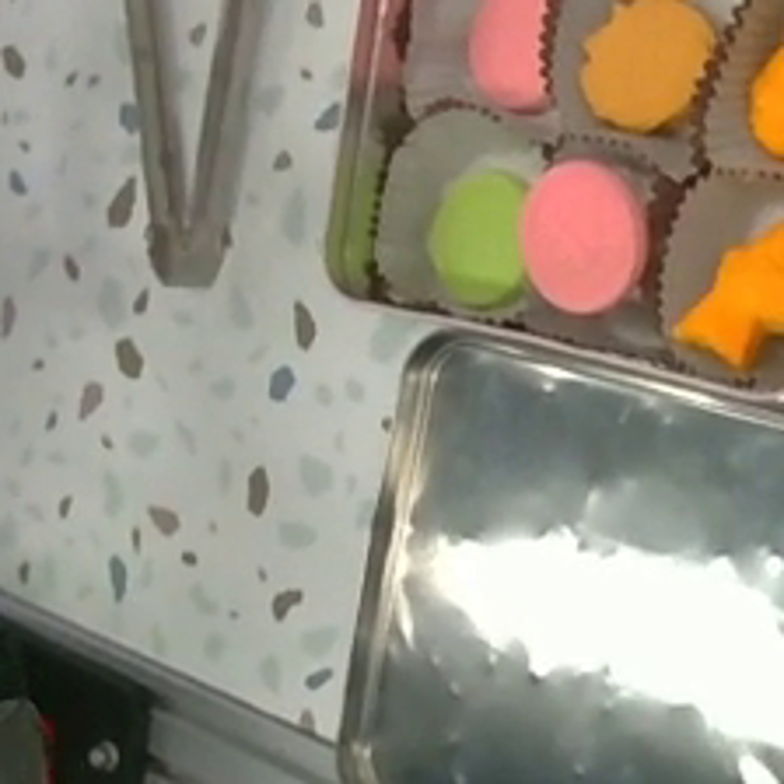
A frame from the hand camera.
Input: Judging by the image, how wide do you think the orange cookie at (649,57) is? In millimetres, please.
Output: I'd estimate 41mm.
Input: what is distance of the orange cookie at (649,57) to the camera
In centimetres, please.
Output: The orange cookie at (649,57) sits about 40.5cm away.
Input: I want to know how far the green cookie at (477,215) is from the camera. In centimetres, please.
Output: It's about 45.9cm away.
